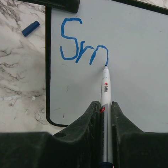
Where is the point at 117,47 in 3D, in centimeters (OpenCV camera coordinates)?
(4.0, -4.4, 18.1)

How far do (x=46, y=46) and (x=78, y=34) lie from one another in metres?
0.040

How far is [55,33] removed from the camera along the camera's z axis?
0.178 meters

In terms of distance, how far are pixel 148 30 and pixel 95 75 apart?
86 millimetres

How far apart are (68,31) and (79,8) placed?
28 millimetres

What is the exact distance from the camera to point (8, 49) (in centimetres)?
32.8

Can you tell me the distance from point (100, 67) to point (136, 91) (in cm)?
6.7

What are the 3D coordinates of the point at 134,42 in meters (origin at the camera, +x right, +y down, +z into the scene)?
(0.059, -0.049, 0.176)

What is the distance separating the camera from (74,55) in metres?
0.193

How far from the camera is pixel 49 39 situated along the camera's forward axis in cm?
18.3

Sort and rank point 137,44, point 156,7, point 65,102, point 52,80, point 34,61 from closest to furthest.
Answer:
point 156,7 < point 137,44 < point 52,80 < point 65,102 < point 34,61

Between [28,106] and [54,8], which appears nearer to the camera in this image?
[54,8]

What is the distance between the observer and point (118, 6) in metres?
0.155

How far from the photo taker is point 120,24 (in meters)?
0.165

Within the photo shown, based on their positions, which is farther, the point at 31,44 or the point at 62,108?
the point at 31,44

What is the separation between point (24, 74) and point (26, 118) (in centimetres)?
8.3

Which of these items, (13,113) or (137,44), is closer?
(137,44)

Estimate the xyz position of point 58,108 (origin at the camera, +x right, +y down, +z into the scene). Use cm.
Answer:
(-3.8, 3.8, 24.8)

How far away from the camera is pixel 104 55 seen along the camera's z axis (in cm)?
18.9

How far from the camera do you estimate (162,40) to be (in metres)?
0.172

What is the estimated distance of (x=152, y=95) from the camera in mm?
223

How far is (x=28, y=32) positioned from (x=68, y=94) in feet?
0.609

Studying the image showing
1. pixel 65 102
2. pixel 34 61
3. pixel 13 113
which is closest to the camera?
pixel 65 102
